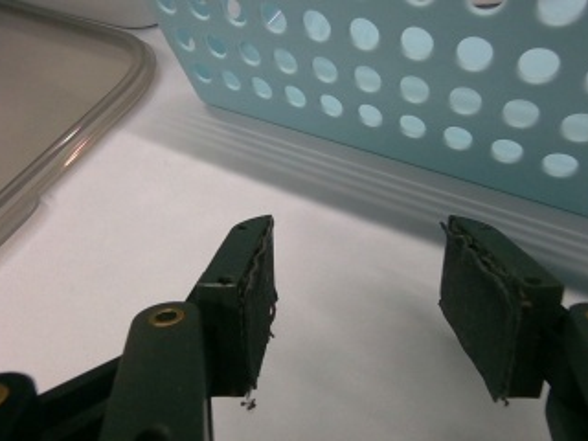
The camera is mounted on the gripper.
**Question:** How much farther from the camera is point [392, 204] than point [508, 293]? In cm, please. No need to be exact. Write numbers in words.
**Answer:** Seven centimetres

**Question:** what is distance between point [226, 114] and point [318, 41]
In cm, please. No need to be exact. Write numbers in words.
**Answer:** Seven centimetres

**Question:** Estimate the camera's range to point [186, 232]. In cm, please. No need to be exact. Write numbers in words.
**Answer:** Fifteen centimetres

**Question:** Give the depth of point [318, 41] relative to the camera. In cm, please. No need to be exact. Write numbers in words.
**Answer:** Twelve centimetres

**Question:** Tell me how far into the scene point [177, 250] sits, measured from the camera. In cm, please. No need to be exact. Write numbers in words.
**Answer:** Fifteen centimetres

**Question:** How far into the scene is point [226, 114], counting from the camera? In cm, please. No need to be exact. Write numbers in words.
**Answer:** Eighteen centimetres

**Question:** Give an estimate of the distance between point [177, 250] and point [17, 140]. In cm, please. No need to be exact. Write numbers in words.
**Answer:** Eleven centimetres

